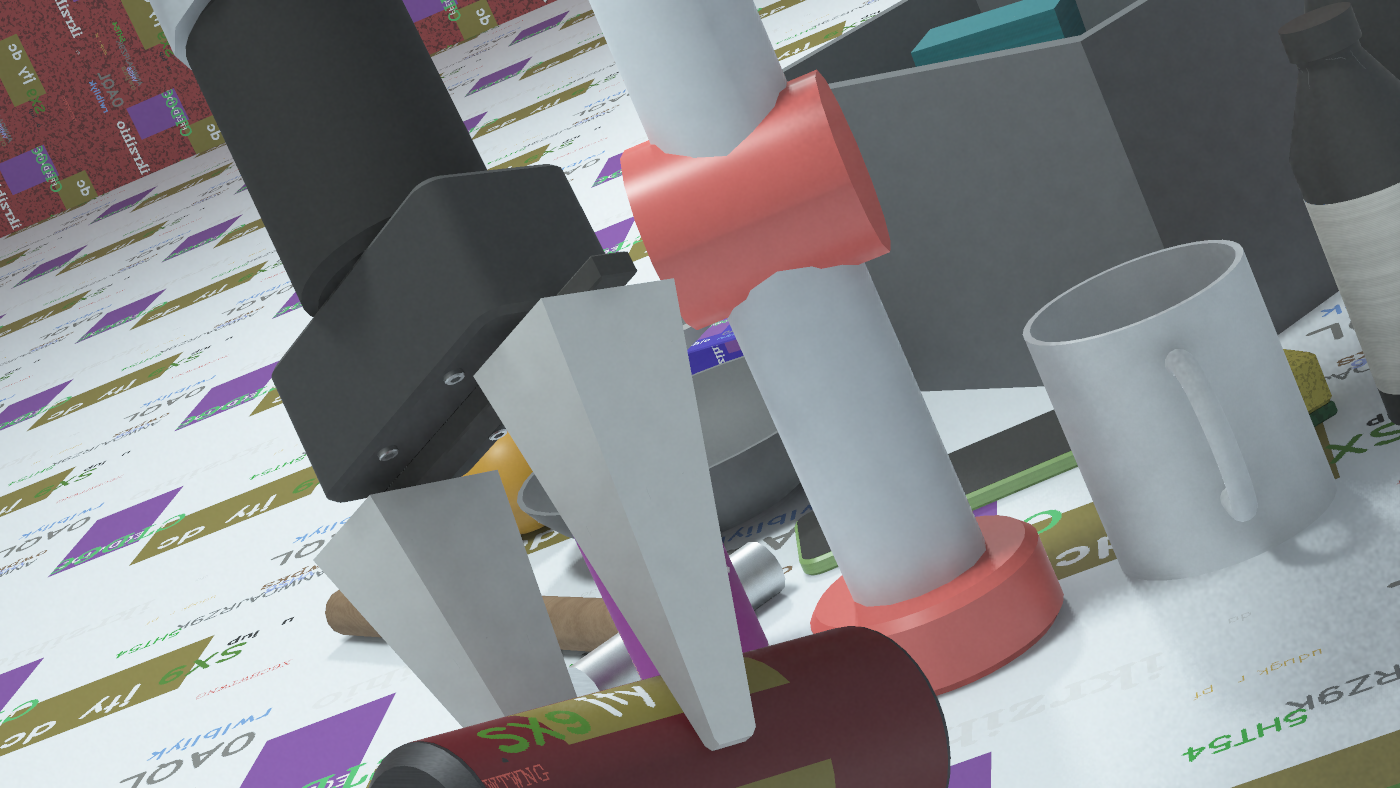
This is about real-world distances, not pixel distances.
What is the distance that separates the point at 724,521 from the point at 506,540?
727 millimetres

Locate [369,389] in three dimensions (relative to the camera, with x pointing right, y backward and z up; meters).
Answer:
(-0.076, -0.670, 0.001)

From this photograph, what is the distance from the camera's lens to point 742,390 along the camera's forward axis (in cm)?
154.8

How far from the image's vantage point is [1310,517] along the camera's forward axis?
44.49 inches

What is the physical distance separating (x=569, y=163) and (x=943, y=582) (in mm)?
1605

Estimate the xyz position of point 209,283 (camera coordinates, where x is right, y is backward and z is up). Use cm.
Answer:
(-49.7, -295.4, 11.2)

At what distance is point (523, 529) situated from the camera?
1572 mm

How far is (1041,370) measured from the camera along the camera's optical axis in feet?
3.738

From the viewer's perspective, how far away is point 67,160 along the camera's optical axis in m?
4.208

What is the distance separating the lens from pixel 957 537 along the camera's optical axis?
3.728ft

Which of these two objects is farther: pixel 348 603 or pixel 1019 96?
pixel 348 603

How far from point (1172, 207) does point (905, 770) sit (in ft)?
2.338

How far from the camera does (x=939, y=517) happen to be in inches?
44.56

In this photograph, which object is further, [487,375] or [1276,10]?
[1276,10]

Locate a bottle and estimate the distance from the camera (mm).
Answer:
(1351, 176), 1143 mm

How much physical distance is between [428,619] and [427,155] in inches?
4.23

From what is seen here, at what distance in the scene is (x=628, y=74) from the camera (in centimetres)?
110.2

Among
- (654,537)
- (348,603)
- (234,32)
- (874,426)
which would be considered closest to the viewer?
(654,537)
